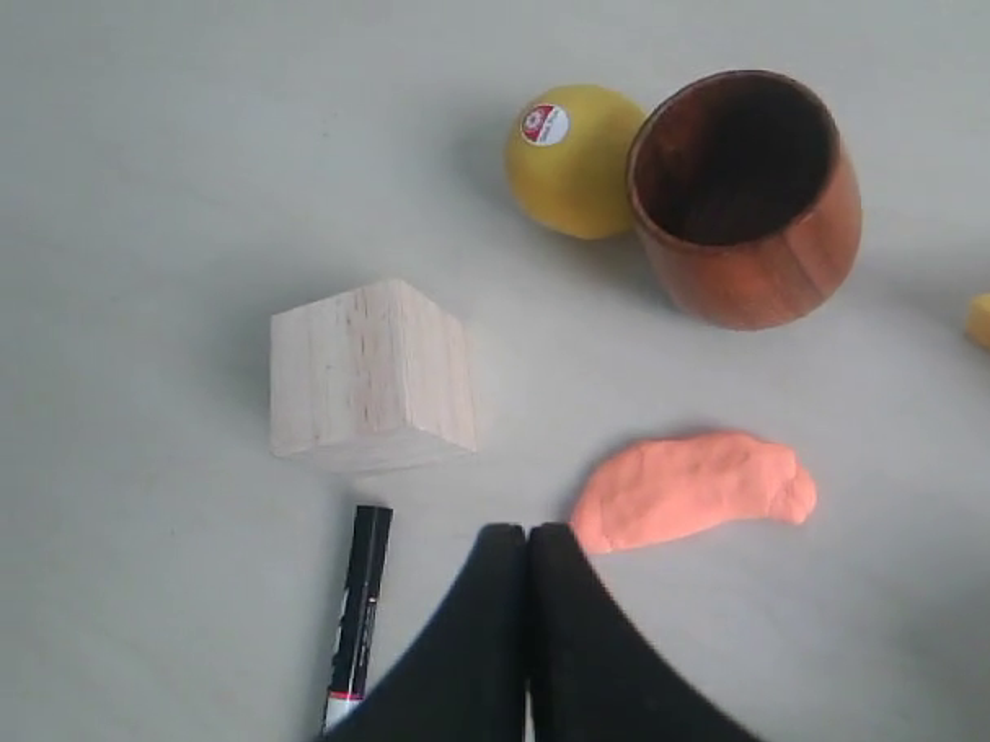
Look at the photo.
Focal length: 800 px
<question>Determine whether the wooden cup is within 5 inches of the end-effector fingertips.</question>
<answer>no</answer>
